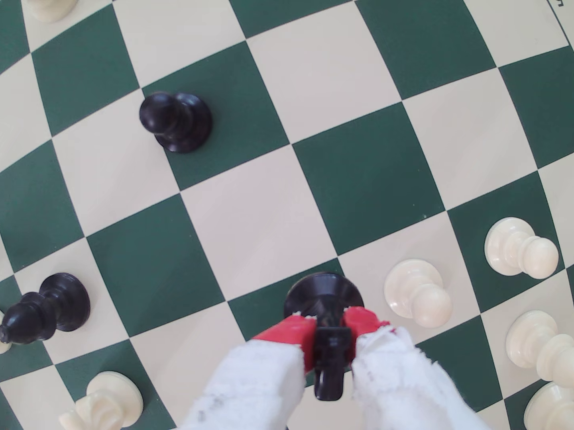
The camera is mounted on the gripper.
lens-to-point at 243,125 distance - 14.9 cm
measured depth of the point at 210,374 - 15.4 cm
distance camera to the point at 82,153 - 15.2 cm
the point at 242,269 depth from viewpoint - 15.2 cm
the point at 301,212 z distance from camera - 15.0 cm
